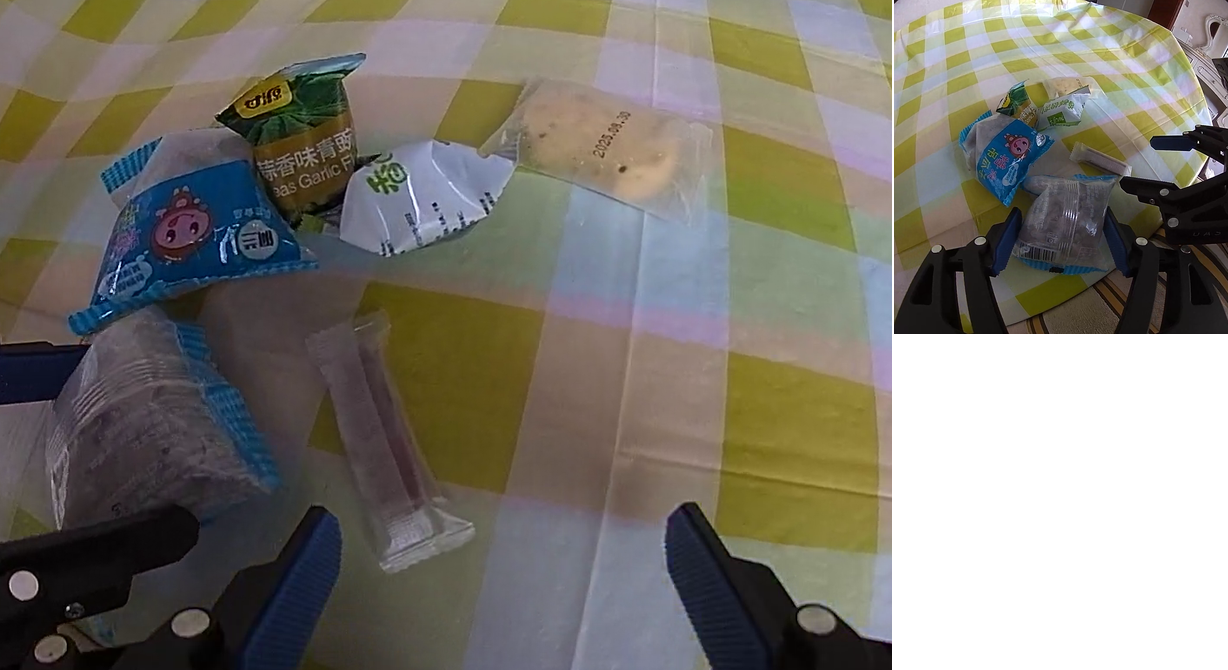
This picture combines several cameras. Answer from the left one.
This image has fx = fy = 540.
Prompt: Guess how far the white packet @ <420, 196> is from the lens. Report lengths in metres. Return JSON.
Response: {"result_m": 0.136}

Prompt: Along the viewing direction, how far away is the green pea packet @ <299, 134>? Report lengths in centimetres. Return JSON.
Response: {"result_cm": 15.1}

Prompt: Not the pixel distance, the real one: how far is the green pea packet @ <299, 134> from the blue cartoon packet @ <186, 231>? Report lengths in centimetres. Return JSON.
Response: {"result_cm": 4.8}

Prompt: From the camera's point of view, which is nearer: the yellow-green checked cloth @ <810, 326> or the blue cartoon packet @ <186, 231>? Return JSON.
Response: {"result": "blue cartoon packet"}

